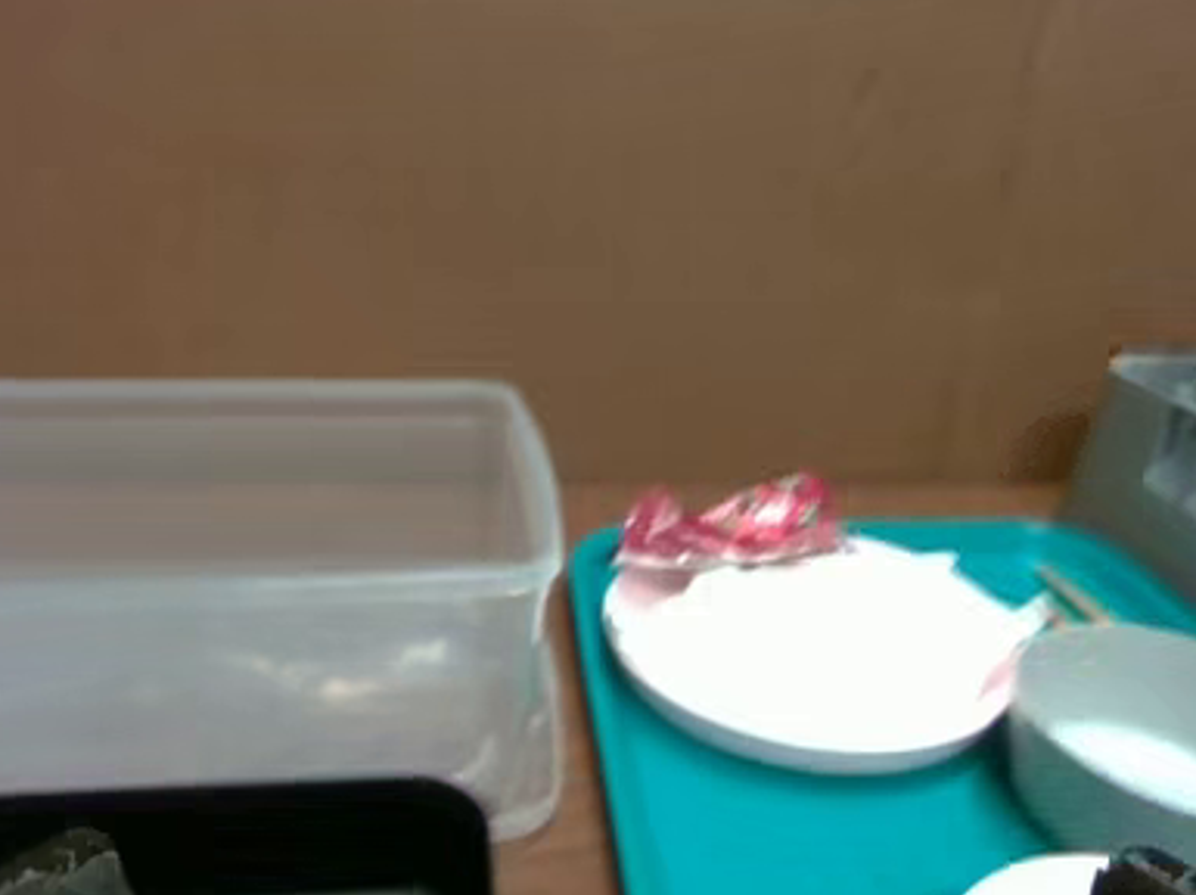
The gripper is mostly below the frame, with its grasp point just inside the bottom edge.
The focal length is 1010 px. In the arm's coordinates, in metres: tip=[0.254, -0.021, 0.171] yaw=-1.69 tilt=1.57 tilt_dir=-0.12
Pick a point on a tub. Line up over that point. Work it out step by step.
Tub: pixel (88, 604)
Going straight down, the gripper lands: below the image
Offset right in the image ≈ -0.145 m
Offset up in the image ≈ 0.179 m
Image right, in the arm's axes = (cos(yaw), sin(yaw)) = (cos(-1.69), sin(-1.69)) = (-0.119, -0.993)
Image up, in the arm's axes = (-sin(yaw), cos(yaw)) = (0.993, -0.119)
Move = offset right * image right + offset up * image up = -0.145 * (-0.119, -0.993) + 0.179 * (0.993, -0.119) = (0.195, 0.123) m
Target = tip + move = (0.254, -0.021) + (0.195, 0.123) = (0.449, 0.102) m
Length of the move = sqrt(0.195^2 + 0.123^2) = 0.231 m
Lined up already (within 0.02 m)? 0.231 >= 0.02, so no
